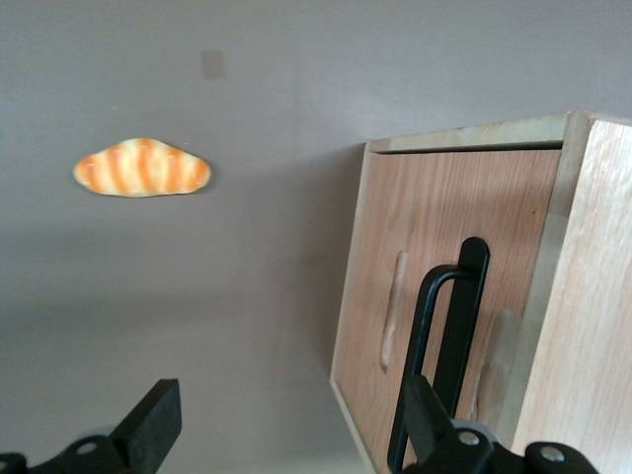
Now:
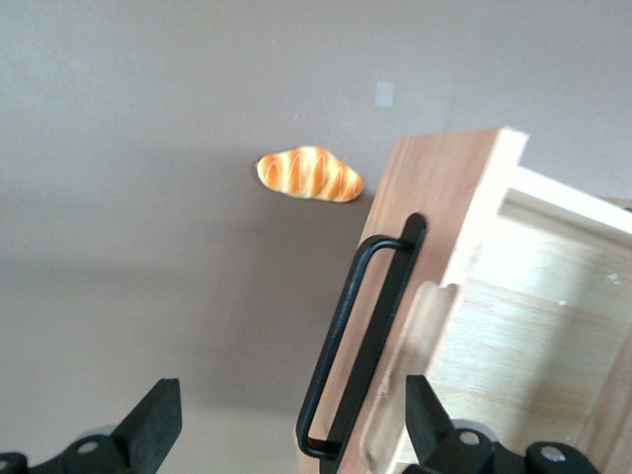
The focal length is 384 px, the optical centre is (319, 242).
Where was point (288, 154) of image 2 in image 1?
[106, 152]
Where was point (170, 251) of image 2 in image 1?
[9, 281]
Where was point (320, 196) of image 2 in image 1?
[157, 191]
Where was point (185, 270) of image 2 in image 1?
[32, 298]
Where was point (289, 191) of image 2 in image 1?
[118, 191]
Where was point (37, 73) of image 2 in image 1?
out of view
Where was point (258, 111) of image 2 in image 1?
[66, 108]
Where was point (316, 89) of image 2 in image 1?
[129, 71]
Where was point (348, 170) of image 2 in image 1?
[182, 156]
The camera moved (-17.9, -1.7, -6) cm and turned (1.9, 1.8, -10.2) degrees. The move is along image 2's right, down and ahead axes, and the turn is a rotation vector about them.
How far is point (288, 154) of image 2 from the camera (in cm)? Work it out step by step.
Match in image 1: (106, 152)
Lens distortion: small
Without the rotation = (106, 152) rotated by (-1.9, -1.8, 10.2) degrees = (110, 126)
Parallax in x = 110 − 288 = -178 px
Pixels from centre = 110 − 319 = -209 px
Depth = (focal length × move right − pixels from centre × move ahead) / parallax = (384 × (-17.9) − (-209) × (-6)) / (-178) = (-6873.6 − 1254) / (-178) = -8127.6 / (-178) = 45.7 cm
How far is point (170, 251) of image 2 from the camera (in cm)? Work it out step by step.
Match in image 1: (9, 281)
Lens distortion: small
Without the rotation = (9, 281) rotated by (-1.9, -1.8, 10.2) degrees = (-15, 237)
Parallax in x = -15 − 170 = -185 px
Pixels from centre = -15 − 319 = -334 px
Depth = (focal length × move right − pixels from centre × move ahead) / parallax = (384 × (-17.9) − (-334) × (-6)) / (-185) = (-6873.6 − 2004) / (-185) = -8877.6 / (-185) = 48.0 cm
